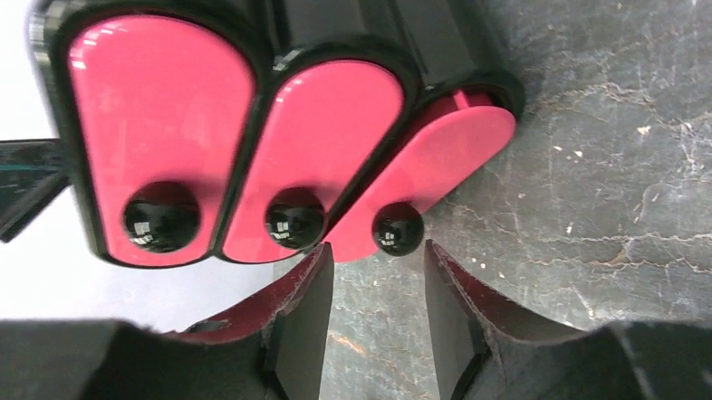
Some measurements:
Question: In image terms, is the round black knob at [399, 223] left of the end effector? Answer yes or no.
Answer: no

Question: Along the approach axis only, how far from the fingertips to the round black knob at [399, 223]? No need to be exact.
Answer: 0.05 meters

